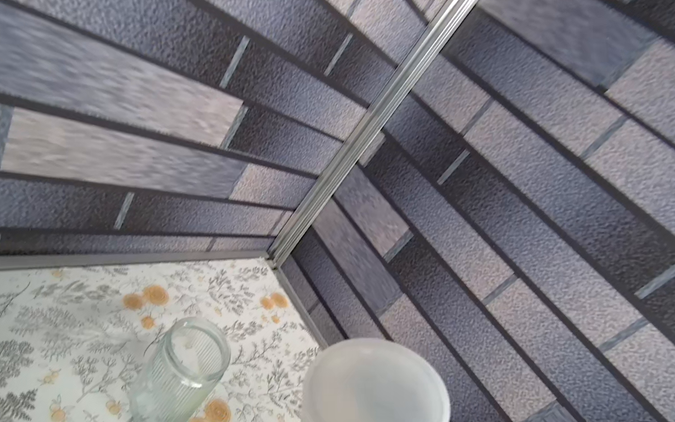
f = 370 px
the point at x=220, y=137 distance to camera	61 cm
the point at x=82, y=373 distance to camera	42 cm
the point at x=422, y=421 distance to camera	13 cm
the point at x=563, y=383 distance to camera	60 cm
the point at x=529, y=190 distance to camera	65 cm
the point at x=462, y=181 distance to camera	71 cm
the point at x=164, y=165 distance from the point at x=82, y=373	30 cm
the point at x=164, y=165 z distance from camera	57 cm
